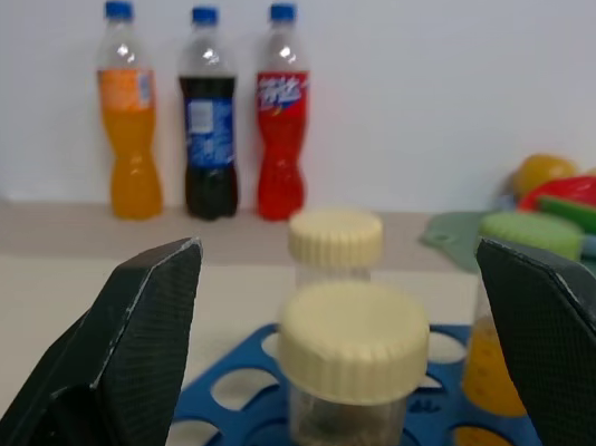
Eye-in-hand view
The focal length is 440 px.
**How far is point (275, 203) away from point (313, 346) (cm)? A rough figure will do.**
45 centimetres

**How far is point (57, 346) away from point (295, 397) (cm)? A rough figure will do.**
6 centimetres

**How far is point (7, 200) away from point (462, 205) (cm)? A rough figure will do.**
63 centimetres

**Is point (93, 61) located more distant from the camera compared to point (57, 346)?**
yes

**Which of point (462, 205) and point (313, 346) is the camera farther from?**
point (462, 205)

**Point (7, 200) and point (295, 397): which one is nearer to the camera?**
point (295, 397)

